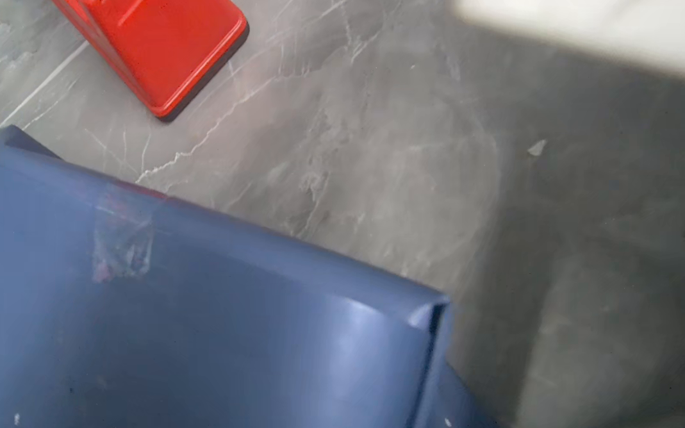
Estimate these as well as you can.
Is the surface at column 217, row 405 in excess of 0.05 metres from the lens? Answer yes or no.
yes
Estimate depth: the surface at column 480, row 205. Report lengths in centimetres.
16.5 centimetres from the camera.
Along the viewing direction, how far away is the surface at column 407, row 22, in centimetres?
Maybe 19.5 centimetres.
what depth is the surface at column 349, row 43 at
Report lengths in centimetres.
About 19.7 centimetres from the camera.
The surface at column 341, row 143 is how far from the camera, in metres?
It's about 0.182 metres away.
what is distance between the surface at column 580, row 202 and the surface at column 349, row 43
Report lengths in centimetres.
Close to 10.3 centimetres.
